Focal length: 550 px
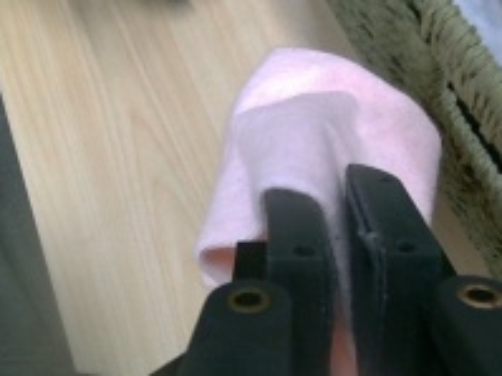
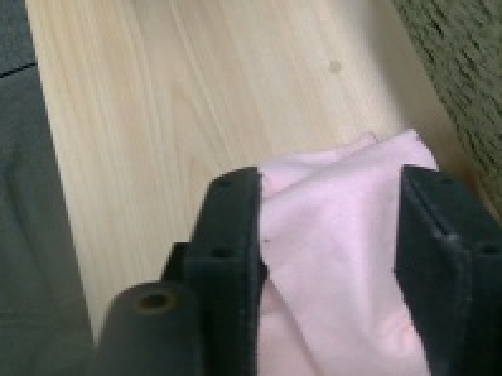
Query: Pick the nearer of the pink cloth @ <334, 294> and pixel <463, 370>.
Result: pixel <463, 370>
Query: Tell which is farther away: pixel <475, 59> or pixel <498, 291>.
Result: pixel <475, 59>
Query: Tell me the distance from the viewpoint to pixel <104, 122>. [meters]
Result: 0.287 meters
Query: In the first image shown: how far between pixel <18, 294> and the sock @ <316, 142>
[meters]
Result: 0.323 meters
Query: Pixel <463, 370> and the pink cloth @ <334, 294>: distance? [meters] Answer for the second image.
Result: 0.133 meters
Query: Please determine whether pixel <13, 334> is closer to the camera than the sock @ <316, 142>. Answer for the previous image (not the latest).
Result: no
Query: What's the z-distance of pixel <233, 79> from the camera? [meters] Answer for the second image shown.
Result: 0.275 meters
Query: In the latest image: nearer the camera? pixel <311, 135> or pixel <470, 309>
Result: pixel <470, 309>
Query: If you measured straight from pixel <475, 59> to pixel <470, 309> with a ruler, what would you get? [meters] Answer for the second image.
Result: 0.132 meters
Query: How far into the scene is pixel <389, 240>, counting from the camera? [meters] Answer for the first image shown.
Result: 0.081 meters
